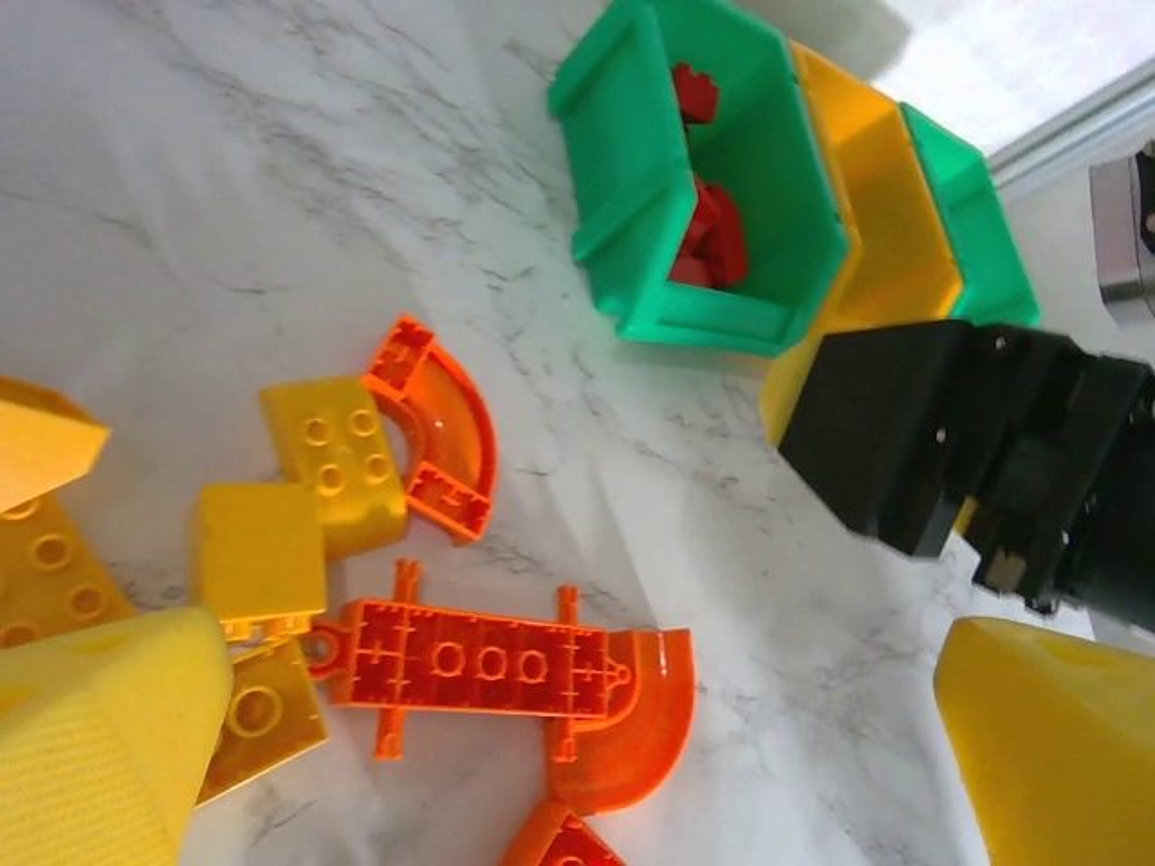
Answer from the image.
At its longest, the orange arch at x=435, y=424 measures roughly nine centimetres.
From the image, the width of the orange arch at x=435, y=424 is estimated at three centimetres.
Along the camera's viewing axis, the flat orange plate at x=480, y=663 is twenty-three centimetres out.
